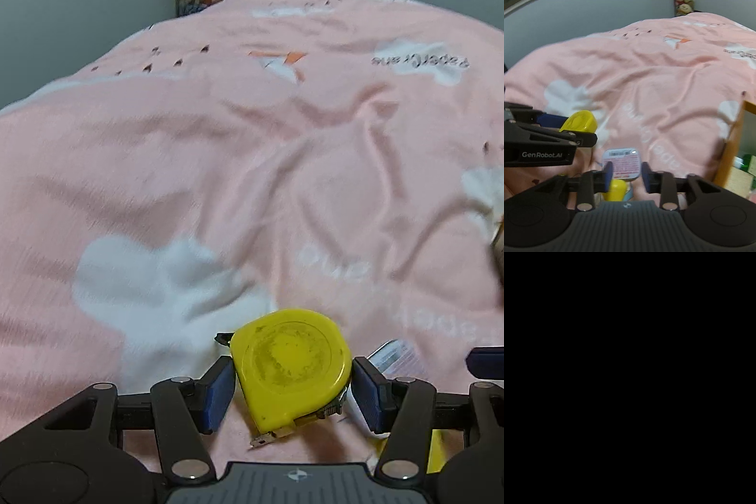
Seen from the camera, of point 473,64 and the pink bedspread @ 248,176 the further one is point 473,64.
The distance from the yellow tape measure @ 290,367 to the pink bedspread @ 248,176 is 15.2 centimetres.
Of the two, the yellow tape measure @ 290,367 and point 185,5, the one nearest the camera is the yellow tape measure @ 290,367.
